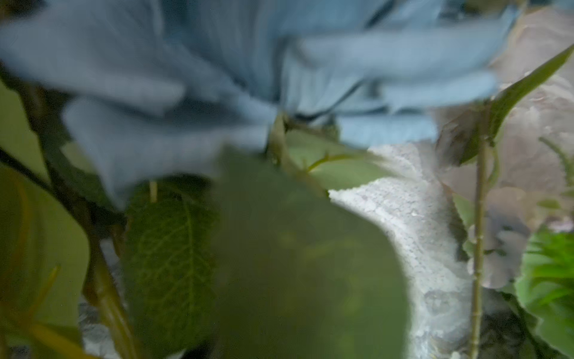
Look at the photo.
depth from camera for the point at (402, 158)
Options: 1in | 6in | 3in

6in

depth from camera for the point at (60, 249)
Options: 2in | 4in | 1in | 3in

3in

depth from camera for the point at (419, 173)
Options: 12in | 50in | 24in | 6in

6in

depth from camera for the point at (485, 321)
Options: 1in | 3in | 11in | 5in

5in

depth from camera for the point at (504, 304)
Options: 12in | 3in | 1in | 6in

6in

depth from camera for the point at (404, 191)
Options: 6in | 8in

6in

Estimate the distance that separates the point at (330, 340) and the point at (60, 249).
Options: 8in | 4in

4in

